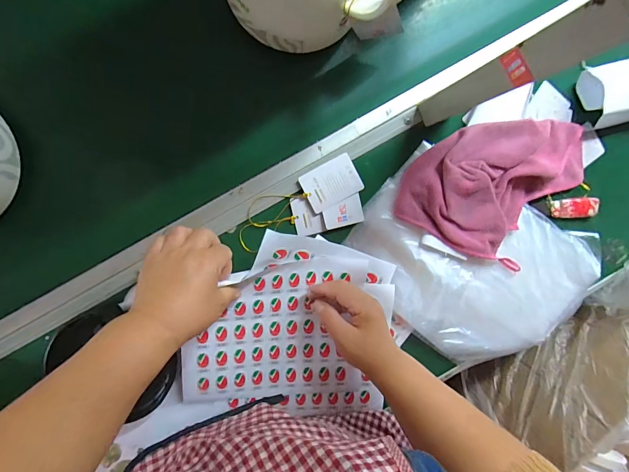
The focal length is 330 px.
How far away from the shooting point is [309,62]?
40.2 cm

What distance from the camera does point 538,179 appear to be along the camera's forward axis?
0.435m

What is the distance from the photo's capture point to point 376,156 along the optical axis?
16.67 inches

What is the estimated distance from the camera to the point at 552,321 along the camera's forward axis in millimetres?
471

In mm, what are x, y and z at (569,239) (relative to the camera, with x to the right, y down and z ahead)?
(343, 5, 455)

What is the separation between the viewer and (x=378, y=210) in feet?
1.385

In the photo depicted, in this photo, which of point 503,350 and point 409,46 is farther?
point 503,350

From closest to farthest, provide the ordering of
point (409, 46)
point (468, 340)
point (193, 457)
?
point (193, 457), point (409, 46), point (468, 340)

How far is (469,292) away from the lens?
1.477ft

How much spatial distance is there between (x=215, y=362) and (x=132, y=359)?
16.2 cm

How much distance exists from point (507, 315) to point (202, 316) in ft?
1.329

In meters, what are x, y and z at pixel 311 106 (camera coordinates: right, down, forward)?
(-0.004, -0.159, 0.411)

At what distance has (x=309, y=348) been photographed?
44.3cm

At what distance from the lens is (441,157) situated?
16.08 inches

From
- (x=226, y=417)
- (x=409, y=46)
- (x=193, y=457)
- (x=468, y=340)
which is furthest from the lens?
(x=468, y=340)

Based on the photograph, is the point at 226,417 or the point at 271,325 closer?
the point at 226,417

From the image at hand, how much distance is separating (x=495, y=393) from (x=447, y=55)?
0.512m

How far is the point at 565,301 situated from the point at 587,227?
0.366 feet

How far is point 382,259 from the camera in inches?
17.18

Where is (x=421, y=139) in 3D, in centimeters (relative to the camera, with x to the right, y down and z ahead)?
(13.5, -12.3, 42.6)

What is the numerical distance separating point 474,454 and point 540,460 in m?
0.060

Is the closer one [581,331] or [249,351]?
[249,351]

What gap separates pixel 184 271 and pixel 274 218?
139mm
